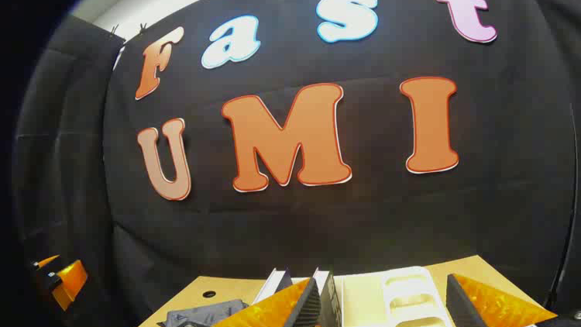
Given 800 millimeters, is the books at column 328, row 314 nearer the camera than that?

Yes

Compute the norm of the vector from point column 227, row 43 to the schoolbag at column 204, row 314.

986 millimeters

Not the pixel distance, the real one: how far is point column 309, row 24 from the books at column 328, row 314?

877 millimeters

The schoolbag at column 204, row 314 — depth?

608 millimeters

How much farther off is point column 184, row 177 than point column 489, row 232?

244 millimeters

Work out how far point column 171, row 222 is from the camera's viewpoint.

921 millimeters

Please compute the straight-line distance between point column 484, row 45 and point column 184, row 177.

1139 millimeters

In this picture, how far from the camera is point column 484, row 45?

524 millimeters

